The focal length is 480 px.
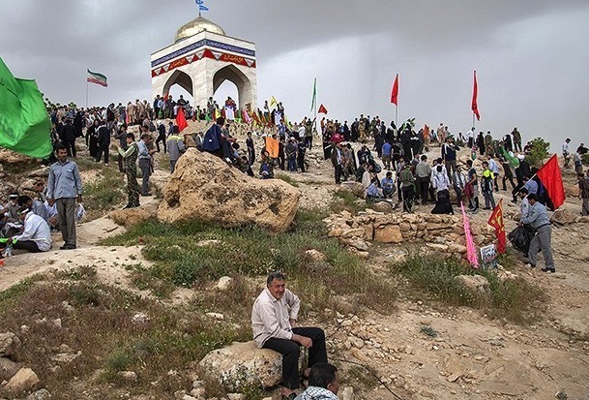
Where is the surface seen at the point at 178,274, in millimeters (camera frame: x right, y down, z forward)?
(-1698, 1087, 6933)

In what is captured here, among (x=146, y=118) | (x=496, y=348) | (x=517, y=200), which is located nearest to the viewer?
(x=496, y=348)

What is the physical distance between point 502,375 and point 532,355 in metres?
0.88

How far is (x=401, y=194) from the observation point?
14.8 m

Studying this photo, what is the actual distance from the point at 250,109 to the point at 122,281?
985 inches

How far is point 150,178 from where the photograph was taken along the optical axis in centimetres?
1366

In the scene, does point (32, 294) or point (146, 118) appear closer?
point (32, 294)

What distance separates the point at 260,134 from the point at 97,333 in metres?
22.7

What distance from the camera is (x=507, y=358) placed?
584cm

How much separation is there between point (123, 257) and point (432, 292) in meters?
4.93

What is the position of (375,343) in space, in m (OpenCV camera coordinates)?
(0.98, 1.73, 5.87)

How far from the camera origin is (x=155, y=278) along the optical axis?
22.4 feet

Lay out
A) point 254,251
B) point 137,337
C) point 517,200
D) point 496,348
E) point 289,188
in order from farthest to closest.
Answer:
point 517,200 → point 289,188 → point 254,251 → point 496,348 → point 137,337

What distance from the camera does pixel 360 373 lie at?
16.8 feet

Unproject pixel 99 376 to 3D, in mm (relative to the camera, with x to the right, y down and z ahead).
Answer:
(-1842, 1659, 4450)

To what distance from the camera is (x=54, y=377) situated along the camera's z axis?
4.32 metres

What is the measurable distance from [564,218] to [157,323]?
11332 mm

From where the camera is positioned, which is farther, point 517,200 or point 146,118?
point 146,118

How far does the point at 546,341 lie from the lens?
6669 millimetres

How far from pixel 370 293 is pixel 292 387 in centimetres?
303

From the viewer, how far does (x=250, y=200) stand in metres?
9.61

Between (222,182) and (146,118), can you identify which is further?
(146,118)

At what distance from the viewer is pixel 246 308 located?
627cm
